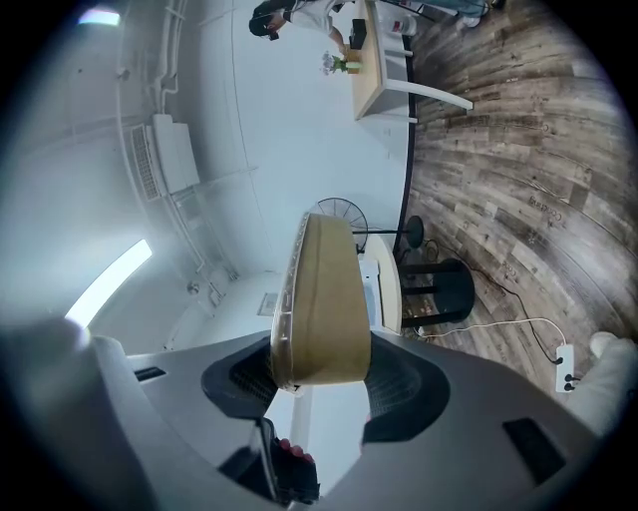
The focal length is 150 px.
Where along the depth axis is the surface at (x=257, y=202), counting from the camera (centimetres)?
202.9
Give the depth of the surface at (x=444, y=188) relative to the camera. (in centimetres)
111.7
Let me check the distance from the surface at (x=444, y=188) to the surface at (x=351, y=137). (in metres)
1.186
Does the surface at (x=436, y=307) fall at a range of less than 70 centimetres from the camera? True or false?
false
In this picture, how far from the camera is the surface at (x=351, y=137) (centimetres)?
150.8
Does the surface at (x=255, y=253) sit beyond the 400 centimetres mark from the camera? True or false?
false
